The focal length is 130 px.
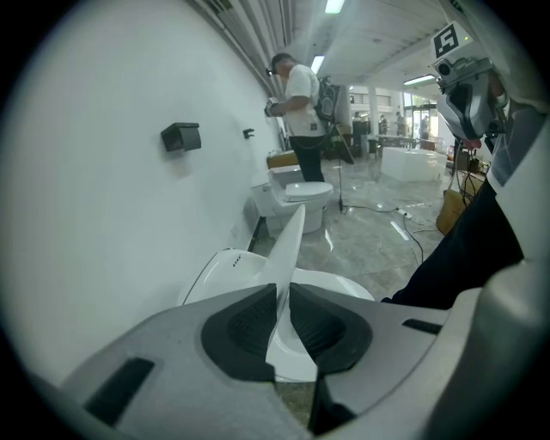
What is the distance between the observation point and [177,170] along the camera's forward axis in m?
0.511

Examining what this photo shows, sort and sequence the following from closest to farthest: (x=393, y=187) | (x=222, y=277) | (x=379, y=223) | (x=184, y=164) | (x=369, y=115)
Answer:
(x=222, y=277) < (x=184, y=164) < (x=379, y=223) < (x=393, y=187) < (x=369, y=115)

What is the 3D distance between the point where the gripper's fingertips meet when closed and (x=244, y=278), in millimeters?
392

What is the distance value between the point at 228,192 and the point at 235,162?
358 mm

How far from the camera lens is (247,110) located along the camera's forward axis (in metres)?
1.503

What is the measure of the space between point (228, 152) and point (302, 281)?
110.4cm

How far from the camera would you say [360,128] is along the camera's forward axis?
3.561m

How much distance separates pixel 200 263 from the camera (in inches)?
23.95

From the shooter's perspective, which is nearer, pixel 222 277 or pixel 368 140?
pixel 222 277

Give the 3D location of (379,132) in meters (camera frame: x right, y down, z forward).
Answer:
(3.546, -3.128, 3.429)

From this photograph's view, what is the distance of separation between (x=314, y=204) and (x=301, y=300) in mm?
1093

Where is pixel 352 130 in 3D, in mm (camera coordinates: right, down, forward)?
(2553, -3164, 3665)

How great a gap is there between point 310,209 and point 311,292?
1.113m

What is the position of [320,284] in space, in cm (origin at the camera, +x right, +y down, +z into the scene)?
(15.2, 23.8, 44.0)

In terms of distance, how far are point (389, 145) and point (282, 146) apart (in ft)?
12.268

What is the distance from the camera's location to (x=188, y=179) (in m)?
0.584

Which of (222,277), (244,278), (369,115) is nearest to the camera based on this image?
(222,277)

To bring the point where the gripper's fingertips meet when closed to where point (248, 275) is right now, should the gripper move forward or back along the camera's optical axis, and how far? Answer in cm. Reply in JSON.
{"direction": "forward", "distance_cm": 35.0}

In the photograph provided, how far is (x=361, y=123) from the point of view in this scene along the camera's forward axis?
3.480 m

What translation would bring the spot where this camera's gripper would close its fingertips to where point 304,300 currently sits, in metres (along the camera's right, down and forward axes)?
(0.010, 0.006, -0.024)

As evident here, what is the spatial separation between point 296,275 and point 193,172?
2.424ft

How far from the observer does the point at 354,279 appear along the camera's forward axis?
82.0 centimetres

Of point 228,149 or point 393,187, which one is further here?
point 393,187

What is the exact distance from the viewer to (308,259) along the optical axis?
1.057 m

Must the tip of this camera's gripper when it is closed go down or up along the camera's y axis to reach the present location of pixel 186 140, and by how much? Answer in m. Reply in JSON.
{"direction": "up", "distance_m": 0.410}

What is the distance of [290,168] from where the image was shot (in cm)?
190.5

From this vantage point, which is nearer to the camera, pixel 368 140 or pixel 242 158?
pixel 242 158
